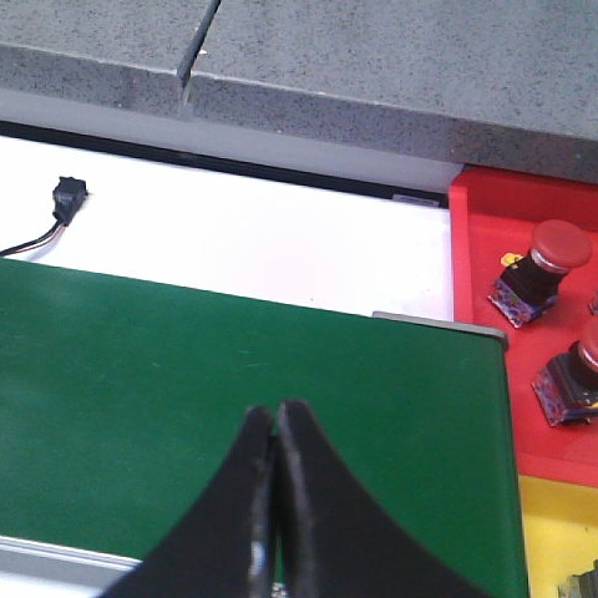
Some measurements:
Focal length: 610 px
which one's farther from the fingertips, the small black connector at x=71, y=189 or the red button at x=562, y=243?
small black connector
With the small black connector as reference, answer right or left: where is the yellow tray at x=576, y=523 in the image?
right
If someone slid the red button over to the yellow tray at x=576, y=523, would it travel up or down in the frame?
down
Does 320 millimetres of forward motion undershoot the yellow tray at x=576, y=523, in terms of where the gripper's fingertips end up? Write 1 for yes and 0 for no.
0
